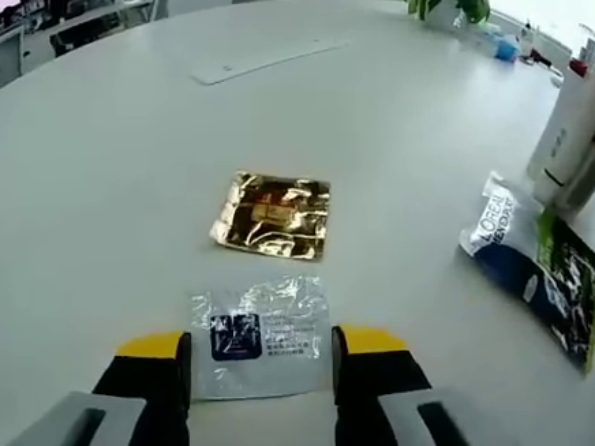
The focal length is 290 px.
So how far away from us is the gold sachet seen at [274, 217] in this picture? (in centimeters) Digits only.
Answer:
17.0
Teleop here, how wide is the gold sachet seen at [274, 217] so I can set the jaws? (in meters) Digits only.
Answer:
0.062
